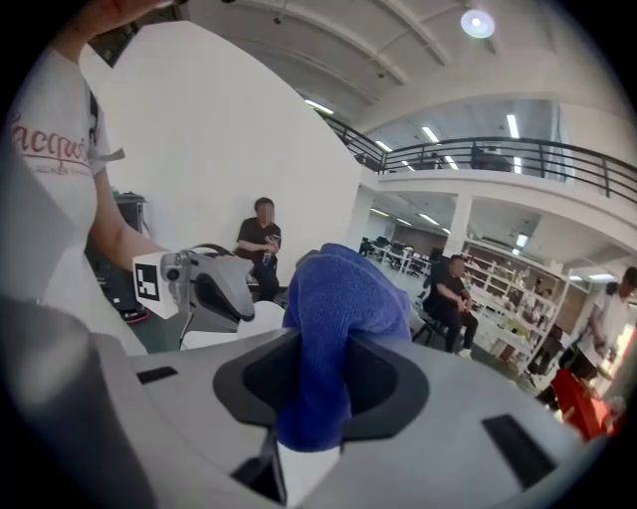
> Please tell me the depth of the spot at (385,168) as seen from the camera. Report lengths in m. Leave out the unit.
3.98
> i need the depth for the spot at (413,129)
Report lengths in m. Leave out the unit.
4.06
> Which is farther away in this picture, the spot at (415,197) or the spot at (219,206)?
spot at (415,197)
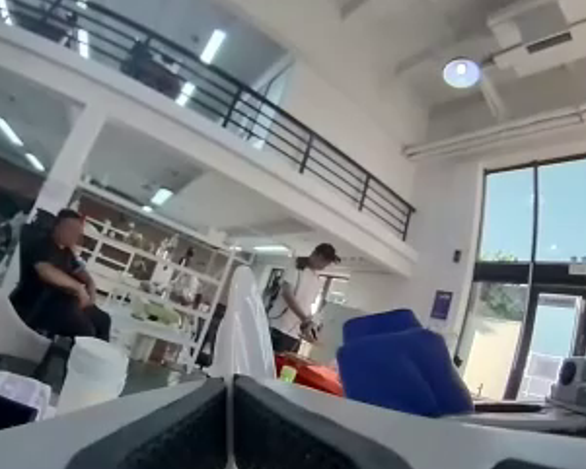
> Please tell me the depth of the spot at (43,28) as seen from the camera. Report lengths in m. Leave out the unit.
2.30
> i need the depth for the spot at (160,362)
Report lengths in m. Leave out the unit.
3.04
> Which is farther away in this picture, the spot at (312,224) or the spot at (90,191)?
spot at (312,224)
